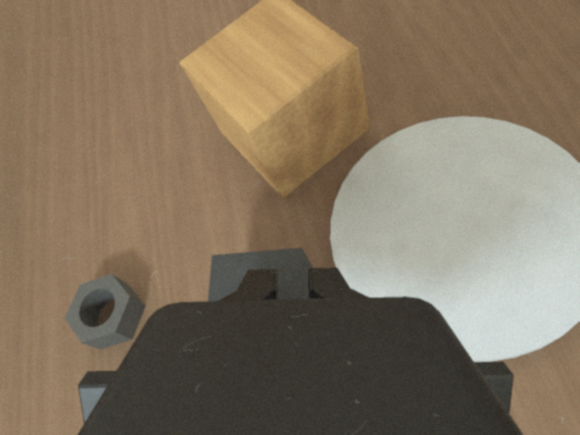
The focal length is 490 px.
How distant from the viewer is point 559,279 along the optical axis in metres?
0.17

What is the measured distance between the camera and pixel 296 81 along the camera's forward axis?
0.18 m

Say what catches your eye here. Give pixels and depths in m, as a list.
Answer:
- nut [92, 306]: 0.209 m
- block [282, 91]: 0.177 m
- coaster [468, 230]: 0.186 m

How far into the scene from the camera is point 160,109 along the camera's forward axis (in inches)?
10.23

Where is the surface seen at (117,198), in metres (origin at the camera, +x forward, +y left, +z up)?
(0.240, 0.085, 0.010)

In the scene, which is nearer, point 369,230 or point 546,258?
point 546,258

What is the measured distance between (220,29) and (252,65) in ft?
0.35

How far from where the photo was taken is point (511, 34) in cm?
22.7

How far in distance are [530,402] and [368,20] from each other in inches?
7.54

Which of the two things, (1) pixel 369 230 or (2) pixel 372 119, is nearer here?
(1) pixel 369 230

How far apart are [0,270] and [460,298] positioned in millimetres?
212

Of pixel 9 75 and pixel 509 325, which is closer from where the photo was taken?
pixel 509 325

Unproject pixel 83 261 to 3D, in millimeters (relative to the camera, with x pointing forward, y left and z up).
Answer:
(228, 97, -21)

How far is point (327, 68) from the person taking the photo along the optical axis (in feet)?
0.58

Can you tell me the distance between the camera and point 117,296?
0.653ft

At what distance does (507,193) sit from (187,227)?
0.14 metres

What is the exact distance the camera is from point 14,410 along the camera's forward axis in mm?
203

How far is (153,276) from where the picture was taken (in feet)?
0.71
